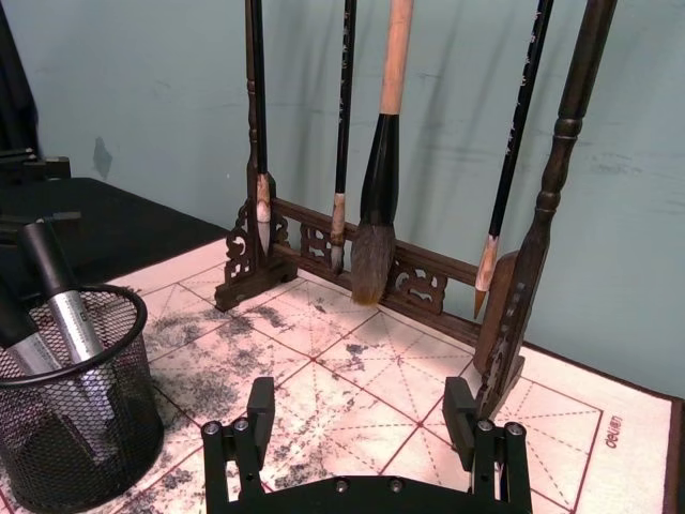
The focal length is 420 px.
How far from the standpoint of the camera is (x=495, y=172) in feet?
1.188

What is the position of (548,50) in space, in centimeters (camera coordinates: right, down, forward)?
(15.5, -15.4, 31.1)

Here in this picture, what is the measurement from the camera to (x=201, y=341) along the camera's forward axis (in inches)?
14.35

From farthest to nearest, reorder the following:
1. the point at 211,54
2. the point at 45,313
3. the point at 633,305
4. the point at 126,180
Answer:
the point at 126,180
the point at 211,54
the point at 633,305
the point at 45,313

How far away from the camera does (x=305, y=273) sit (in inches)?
18.84

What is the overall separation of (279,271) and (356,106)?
0.186 m

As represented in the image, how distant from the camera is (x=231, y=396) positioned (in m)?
0.308

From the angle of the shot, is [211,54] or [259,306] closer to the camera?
[259,306]

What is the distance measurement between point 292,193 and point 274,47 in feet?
0.524

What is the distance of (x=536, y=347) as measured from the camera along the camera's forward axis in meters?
0.375

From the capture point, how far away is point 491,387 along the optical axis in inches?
10.64

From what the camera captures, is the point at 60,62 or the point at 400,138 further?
the point at 60,62

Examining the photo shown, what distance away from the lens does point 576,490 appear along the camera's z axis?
9.83 inches

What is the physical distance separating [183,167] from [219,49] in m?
0.186

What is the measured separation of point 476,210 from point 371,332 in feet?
0.480

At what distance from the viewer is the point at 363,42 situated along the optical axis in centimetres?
39.1

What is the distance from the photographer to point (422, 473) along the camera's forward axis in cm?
25.8

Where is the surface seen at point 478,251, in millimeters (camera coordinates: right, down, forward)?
(130, -6, 392)

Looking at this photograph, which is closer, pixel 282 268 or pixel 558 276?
pixel 558 276

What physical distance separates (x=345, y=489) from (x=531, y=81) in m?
0.206

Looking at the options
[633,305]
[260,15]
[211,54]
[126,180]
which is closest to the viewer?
[260,15]

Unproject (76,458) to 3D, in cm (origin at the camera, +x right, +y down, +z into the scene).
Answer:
(-13.7, 10.5, 21.7)

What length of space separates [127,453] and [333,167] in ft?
1.070
